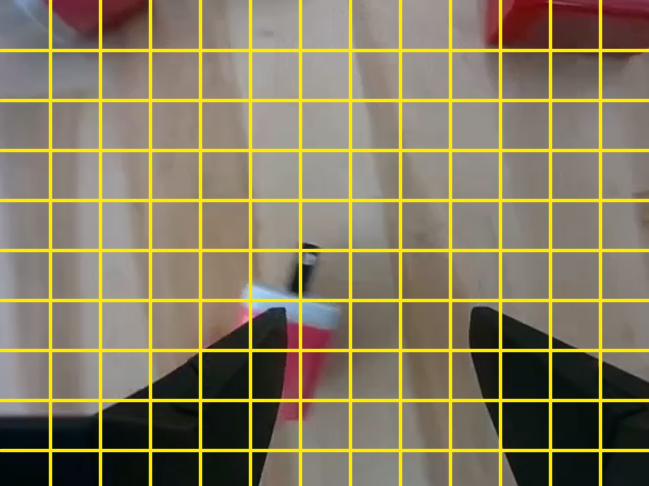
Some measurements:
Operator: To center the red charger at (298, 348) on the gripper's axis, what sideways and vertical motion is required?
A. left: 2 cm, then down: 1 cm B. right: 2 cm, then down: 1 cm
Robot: A
